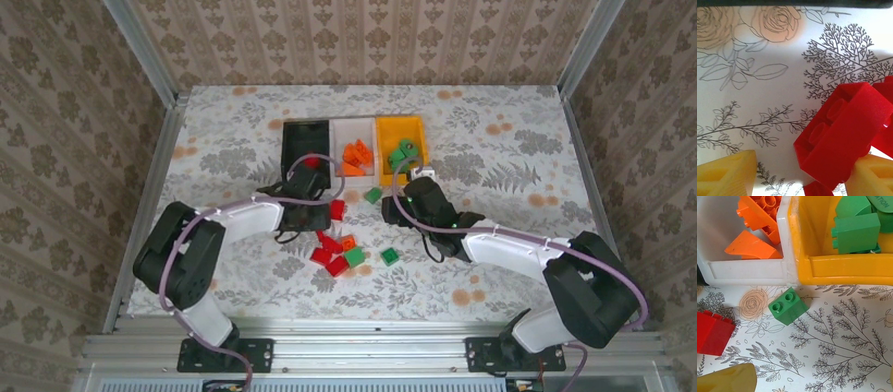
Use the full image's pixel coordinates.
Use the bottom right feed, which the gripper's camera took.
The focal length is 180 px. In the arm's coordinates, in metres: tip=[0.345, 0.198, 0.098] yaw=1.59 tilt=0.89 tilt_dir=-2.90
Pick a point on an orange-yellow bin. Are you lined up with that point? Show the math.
Orange-yellow bin: at (861, 269)
Spot straight below the gripper: (845, 376)
Error right in the image: about 0.027 m
Error up in the image: about 0.088 m
Image right, in the arm's axes = (cos(yaw), sin(yaw)) = (cos(1.59), sin(1.59)) = (-0.019, 1.000)
Image up, in the arm's axes = (-sin(yaw), cos(yaw)) = (-1.000, -0.019)
Move = error right * image right + error up * image up = 0.027 * (-0.019, 1.000) + 0.088 * (-1.000, -0.019) = (-0.089, 0.025) m
Target = tip + move = (0.345, 0.198) + (-0.089, 0.025) = (0.256, 0.223) m
Length of the move = sqrt((-0.089)^2 + 0.025^2) = 0.092 m
Lined up (within 0.02 m)? 0.092 >= 0.02, so no
